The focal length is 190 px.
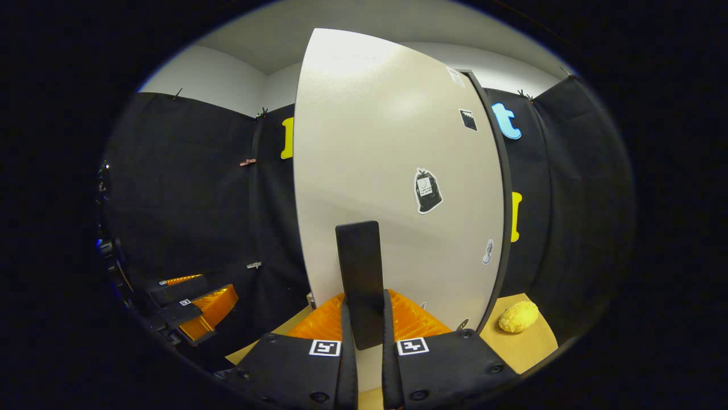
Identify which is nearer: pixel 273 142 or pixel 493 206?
pixel 493 206

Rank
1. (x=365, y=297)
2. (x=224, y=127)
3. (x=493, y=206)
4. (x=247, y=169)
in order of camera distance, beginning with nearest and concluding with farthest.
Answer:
(x=365, y=297)
(x=493, y=206)
(x=224, y=127)
(x=247, y=169)

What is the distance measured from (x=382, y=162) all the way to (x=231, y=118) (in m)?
1.252

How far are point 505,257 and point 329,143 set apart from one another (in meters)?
0.409

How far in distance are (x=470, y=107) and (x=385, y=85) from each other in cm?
19.7

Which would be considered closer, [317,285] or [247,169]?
[317,285]

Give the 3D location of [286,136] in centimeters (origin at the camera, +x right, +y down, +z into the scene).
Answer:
(-51.5, -53.5, 102.7)

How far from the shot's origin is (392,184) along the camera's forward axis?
0.165 meters

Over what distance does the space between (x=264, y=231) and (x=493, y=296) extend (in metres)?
1.203

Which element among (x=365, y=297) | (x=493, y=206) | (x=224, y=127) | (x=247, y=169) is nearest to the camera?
(x=365, y=297)

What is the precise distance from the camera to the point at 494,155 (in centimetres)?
27.5

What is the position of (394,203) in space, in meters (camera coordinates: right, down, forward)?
(0.027, -0.006, 0.166)

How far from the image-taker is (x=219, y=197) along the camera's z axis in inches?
31.11

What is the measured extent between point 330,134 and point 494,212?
1.007 ft

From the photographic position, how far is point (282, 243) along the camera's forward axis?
1038mm

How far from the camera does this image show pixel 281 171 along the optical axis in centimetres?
103.5

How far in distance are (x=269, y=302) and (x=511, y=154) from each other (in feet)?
6.082

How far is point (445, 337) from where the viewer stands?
0.062m

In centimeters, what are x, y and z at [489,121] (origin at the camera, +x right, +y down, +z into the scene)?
(26.6, -21.3, 28.0)

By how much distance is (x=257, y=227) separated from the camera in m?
1.030

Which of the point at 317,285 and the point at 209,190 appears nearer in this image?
the point at 317,285

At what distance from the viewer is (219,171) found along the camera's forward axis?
78.2 centimetres

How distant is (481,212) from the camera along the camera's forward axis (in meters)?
0.250
